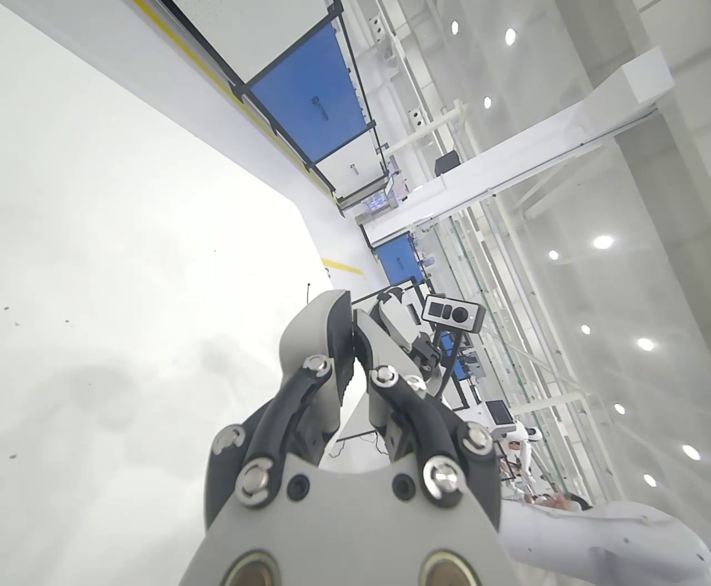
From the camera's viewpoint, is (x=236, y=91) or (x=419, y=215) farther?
(x=419, y=215)

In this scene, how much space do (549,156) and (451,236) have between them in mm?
2268

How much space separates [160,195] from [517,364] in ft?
18.08

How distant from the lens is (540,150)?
2266 mm

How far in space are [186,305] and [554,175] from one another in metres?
3.96

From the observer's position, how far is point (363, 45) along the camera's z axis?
11.500 feet

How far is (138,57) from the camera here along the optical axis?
1087mm

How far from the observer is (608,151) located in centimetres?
219.5

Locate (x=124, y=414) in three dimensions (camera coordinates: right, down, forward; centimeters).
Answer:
(-17.5, 8.8, 20.0)

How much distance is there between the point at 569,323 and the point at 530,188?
2.01 meters

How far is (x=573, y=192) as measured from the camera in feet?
9.01

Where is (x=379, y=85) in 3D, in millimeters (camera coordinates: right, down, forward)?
(507, -3192, 3680)

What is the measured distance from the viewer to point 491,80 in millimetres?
3046

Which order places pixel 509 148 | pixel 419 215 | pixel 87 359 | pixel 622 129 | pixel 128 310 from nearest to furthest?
pixel 87 359
pixel 128 310
pixel 622 129
pixel 509 148
pixel 419 215

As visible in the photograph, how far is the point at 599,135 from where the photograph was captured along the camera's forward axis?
6.152 feet

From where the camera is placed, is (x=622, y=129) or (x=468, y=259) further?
(x=468, y=259)

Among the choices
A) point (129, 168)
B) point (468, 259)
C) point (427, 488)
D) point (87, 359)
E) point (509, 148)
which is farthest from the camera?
point (468, 259)

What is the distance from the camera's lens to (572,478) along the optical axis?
4.19m

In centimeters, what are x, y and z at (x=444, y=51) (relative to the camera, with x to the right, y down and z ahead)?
(149.0, -375.5, 367.6)

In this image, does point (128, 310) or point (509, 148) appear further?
point (509, 148)

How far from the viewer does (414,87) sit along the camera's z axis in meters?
3.65

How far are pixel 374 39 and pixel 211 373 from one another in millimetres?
5009

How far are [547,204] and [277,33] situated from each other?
3.43m
